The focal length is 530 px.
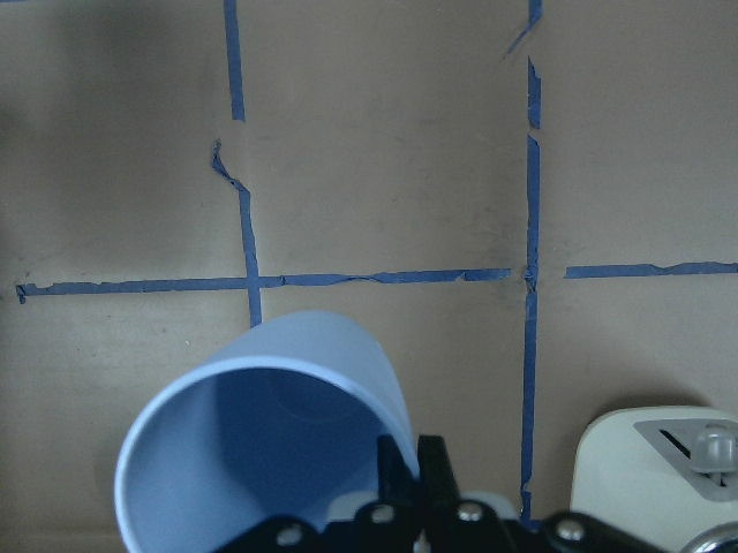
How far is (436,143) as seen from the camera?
429 mm

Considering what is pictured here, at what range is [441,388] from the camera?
0.469m

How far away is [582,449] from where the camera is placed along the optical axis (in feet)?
1.500

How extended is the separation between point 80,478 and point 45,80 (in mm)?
354

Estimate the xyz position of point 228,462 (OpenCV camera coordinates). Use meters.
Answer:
(-0.052, 0.067, 0.187)

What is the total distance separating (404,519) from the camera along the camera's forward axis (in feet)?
0.364

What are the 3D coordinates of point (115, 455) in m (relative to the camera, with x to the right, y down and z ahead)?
(-0.239, 0.168, 0.489)

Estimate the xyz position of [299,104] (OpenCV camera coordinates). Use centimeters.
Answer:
(-6.1, -13.5, 42.5)

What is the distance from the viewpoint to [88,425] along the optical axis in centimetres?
48.3

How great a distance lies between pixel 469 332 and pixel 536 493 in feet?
0.549

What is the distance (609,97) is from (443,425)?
0.307m

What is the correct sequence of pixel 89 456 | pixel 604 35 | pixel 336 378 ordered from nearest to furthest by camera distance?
1. pixel 336 378
2. pixel 604 35
3. pixel 89 456

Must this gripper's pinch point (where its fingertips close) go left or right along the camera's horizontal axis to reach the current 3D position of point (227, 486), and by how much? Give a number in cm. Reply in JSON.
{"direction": "left", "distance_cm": 6.1}

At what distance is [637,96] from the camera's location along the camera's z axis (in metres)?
0.419

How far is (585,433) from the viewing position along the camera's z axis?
1.510 ft

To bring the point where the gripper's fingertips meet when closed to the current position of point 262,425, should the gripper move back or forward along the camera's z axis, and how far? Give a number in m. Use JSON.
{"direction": "forward", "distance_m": 0.056}

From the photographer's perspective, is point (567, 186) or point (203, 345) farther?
point (203, 345)

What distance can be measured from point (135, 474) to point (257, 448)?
66 millimetres

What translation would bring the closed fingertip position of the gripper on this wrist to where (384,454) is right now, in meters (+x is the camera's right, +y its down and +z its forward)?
(-0.008, -0.010, -0.012)

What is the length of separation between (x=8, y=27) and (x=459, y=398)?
0.479m

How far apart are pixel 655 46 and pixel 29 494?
672mm

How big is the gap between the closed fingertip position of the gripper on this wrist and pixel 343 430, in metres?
0.074

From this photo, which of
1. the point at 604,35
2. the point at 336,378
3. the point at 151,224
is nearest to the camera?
the point at 336,378

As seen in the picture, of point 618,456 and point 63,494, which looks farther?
point 63,494

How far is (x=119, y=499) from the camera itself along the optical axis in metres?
0.136

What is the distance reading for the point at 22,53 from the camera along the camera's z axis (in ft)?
1.382

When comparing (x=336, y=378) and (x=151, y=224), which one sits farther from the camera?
(x=151, y=224)
